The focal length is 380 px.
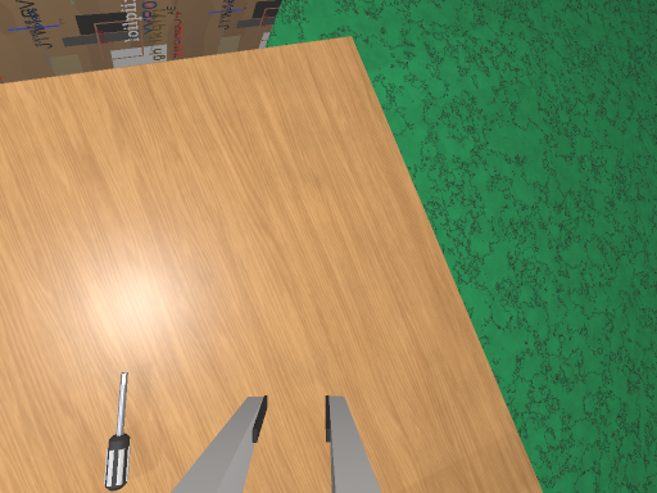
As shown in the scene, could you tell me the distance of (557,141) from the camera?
5.559ft

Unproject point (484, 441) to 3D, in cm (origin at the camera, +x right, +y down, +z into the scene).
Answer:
(20.7, 25.8, 50.2)

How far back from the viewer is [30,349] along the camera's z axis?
33.0cm

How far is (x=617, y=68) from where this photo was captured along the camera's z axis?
2.003 m

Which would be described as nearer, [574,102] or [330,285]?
[330,285]

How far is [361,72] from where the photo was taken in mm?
524

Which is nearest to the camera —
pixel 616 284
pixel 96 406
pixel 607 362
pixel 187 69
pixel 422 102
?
pixel 96 406

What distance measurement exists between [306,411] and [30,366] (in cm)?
26.2

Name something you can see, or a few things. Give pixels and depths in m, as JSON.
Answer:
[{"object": "screwdriver", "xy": [118, 446], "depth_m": 0.329}]

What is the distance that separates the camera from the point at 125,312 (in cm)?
36.3

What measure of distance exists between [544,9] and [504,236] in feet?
4.008

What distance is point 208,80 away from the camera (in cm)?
43.5

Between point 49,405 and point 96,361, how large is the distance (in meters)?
0.048

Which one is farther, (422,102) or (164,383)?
(422,102)

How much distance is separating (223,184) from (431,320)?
0.314m

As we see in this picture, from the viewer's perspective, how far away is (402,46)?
141.9cm

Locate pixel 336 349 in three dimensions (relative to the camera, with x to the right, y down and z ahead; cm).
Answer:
(1.0, 12.1, 44.2)

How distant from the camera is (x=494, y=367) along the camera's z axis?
1.336m
